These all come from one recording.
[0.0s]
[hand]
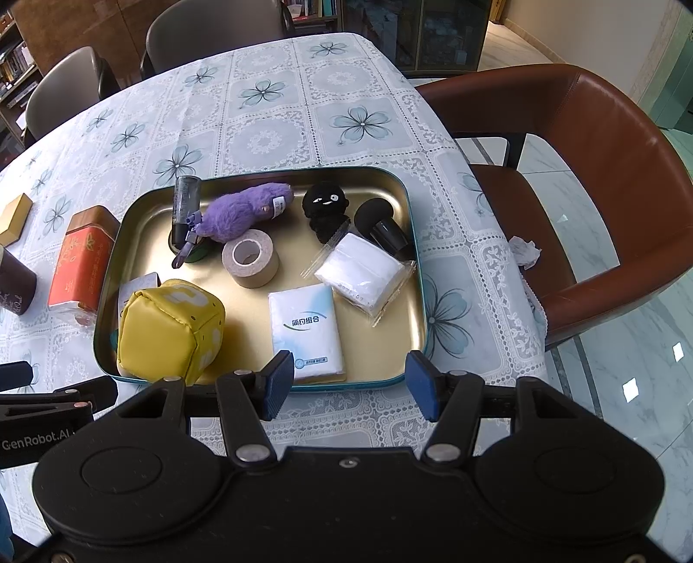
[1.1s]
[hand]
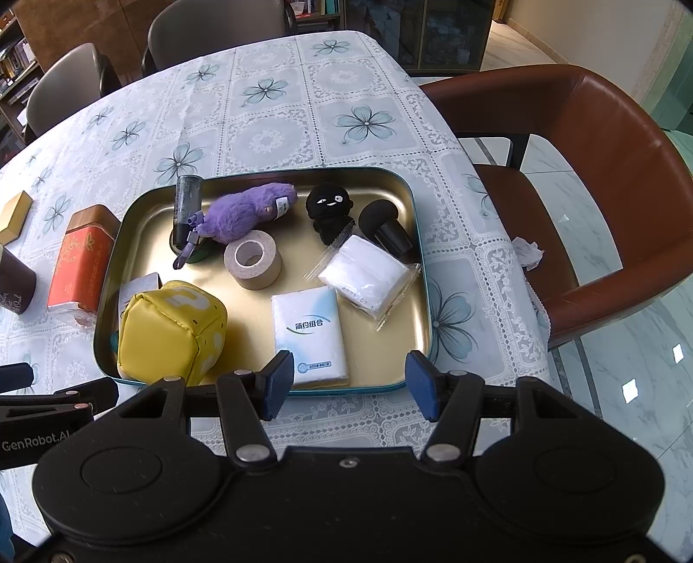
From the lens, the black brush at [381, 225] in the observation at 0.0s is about 28.6 cm away.
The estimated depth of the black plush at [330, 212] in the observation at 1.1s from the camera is 28.9 cm.
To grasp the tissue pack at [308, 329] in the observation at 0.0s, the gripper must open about 5.3 cm.
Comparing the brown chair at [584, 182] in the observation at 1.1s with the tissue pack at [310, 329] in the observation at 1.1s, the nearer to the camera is the tissue pack.
